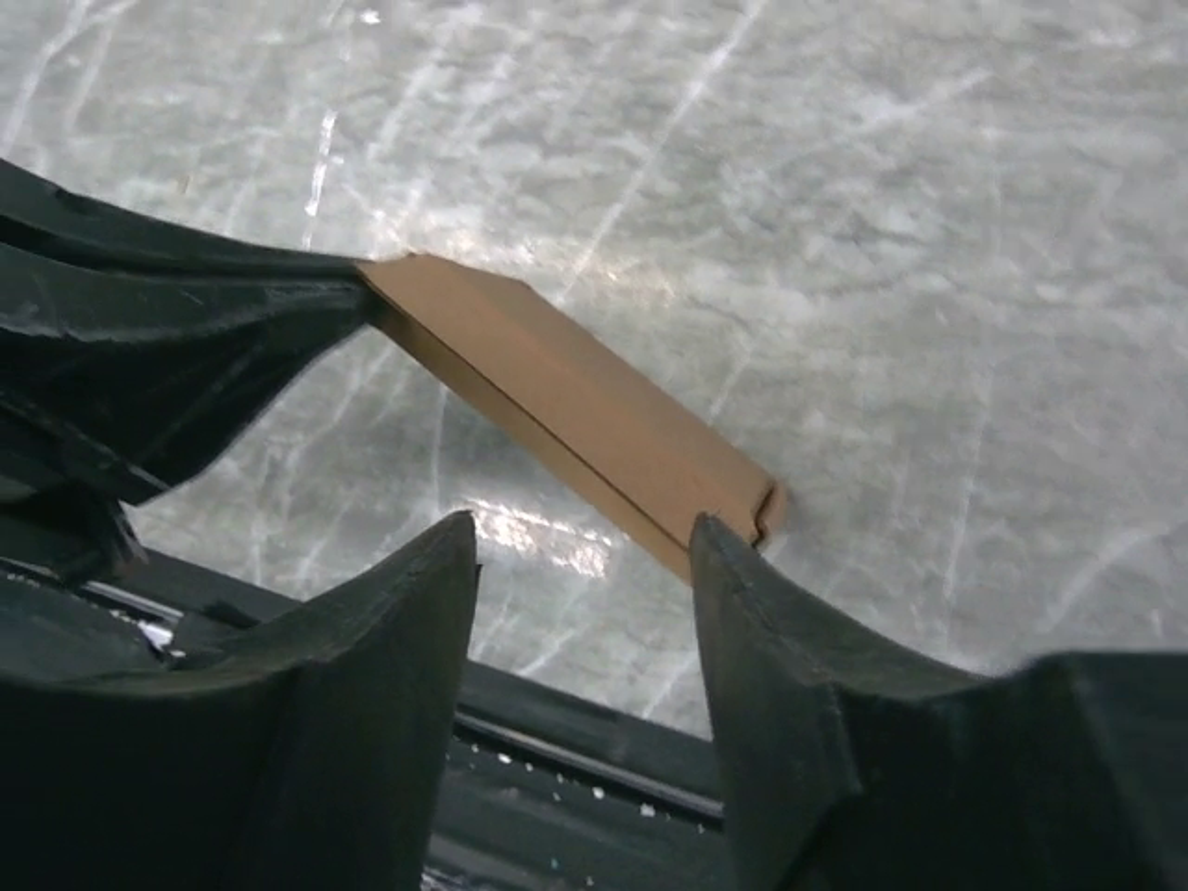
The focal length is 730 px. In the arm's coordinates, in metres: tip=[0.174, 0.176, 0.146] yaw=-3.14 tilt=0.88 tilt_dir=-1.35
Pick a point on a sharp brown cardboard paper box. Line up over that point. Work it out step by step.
Sharp brown cardboard paper box: pixel (604, 427)
Going straight down, the gripper lands at: (632, 508)
Gap right in the picture: about -0.009 m
Gap up in the picture: about 0.022 m
Picture right, in the arm's axes = (cos(yaw), sin(yaw)) = (cos(-3.14), sin(-3.14)) = (-1.000, -0.002)
Picture up, in the arm's axes = (-sin(yaw), cos(yaw)) = (0.002, -1.000)
Move = gap right * picture right + gap up * picture up = -0.009 * (-1.000, -0.002) + 0.022 * (0.002, -1.000) = (0.009, -0.022) m
Goal = tip + move = (0.174, 0.176) + (0.009, -0.022) = (0.183, 0.154) m
Length of the move = sqrt(0.009^2 + (-0.022)^2) = 0.024 m
Lined up before the move (within 0.02 m)? 0.024 >= 0.02, so no
